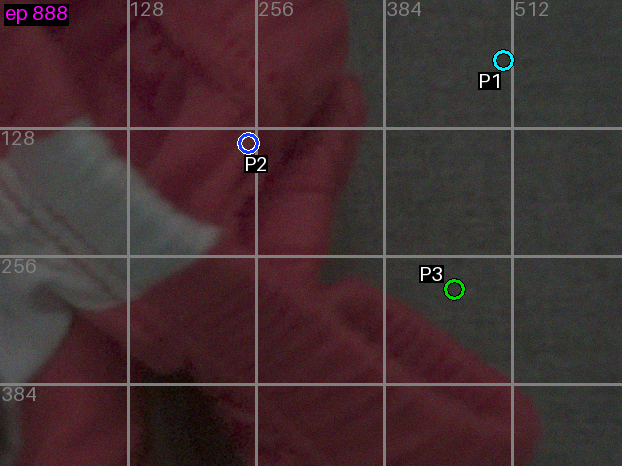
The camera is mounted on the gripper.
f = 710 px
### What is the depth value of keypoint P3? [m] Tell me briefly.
Roughly 0.118 m from the viewpoint.

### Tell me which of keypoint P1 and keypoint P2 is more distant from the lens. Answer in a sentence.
My answer is keypoint P1.

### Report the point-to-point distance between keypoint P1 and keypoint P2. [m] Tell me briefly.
roughly 0.061 m

